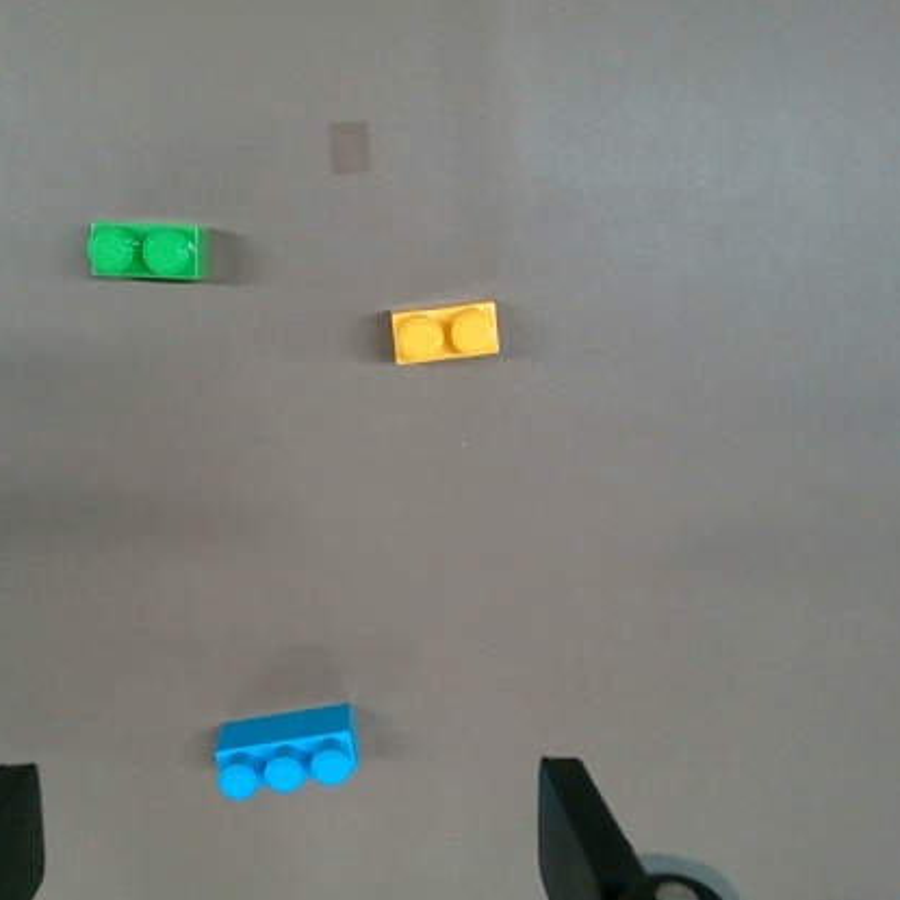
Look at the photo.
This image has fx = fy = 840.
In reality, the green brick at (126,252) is 0.031 meters wide.
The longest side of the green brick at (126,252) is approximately 0.067 meters.
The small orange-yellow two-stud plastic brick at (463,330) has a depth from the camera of 0.495 meters.
